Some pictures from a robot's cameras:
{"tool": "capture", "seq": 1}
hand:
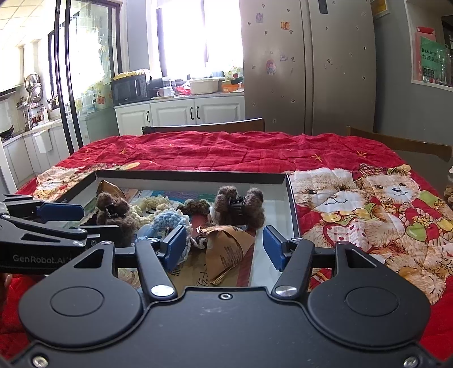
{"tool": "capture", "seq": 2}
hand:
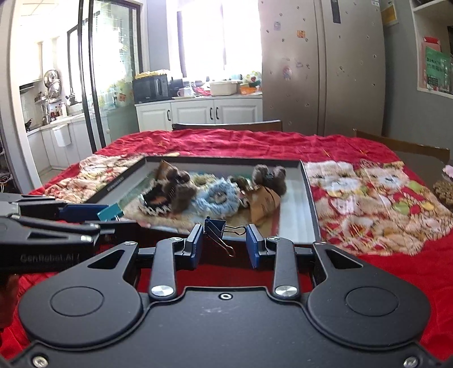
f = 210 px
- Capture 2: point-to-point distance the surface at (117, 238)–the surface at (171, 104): 1976mm
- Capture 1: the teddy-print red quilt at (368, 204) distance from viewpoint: 245mm
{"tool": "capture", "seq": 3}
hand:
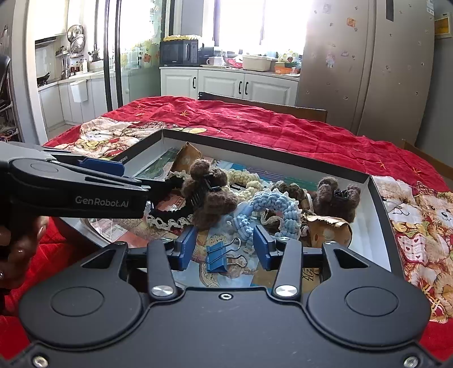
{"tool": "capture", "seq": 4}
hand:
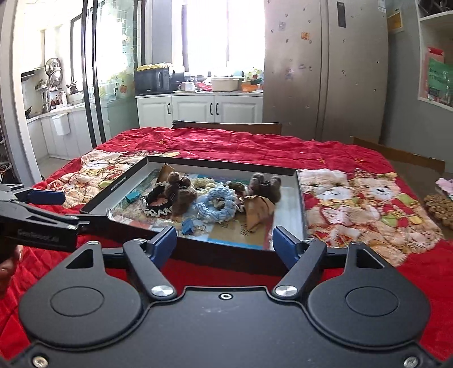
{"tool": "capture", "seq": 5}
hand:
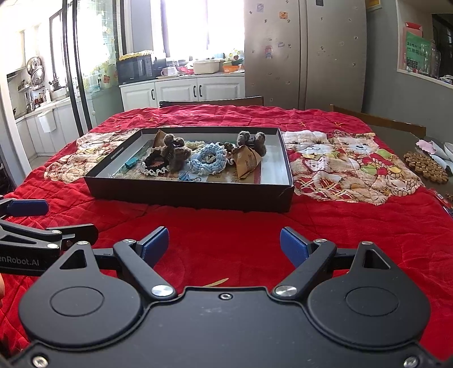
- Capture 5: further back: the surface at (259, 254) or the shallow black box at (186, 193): The shallow black box at (186, 193)
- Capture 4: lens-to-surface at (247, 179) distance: 400mm
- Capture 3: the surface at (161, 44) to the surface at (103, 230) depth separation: 1563mm
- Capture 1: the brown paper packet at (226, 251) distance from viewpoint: 163mm
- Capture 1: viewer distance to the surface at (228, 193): 216mm
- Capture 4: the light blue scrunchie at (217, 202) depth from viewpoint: 326mm
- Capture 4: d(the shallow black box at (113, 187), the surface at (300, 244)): 342mm
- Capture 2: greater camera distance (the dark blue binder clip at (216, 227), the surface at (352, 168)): The surface at (352, 168)
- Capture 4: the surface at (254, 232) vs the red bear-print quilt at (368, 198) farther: The red bear-print quilt at (368, 198)
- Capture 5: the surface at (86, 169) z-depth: 392mm
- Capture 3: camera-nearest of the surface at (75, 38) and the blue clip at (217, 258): The blue clip at (217, 258)
